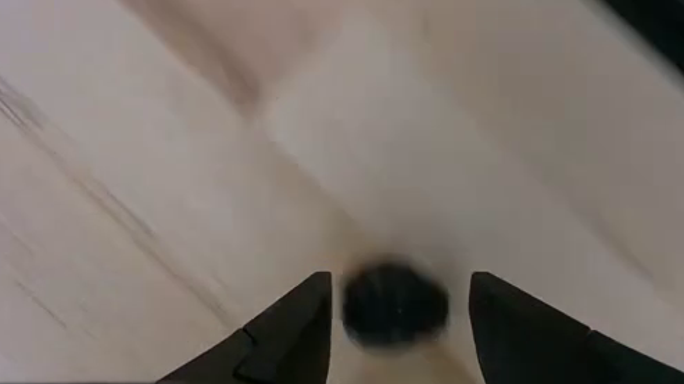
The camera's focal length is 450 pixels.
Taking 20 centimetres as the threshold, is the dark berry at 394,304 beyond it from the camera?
Nope.
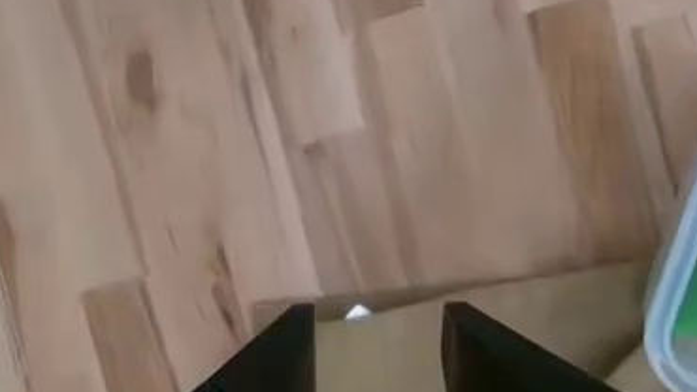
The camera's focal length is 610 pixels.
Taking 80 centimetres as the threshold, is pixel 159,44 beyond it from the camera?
Nope.
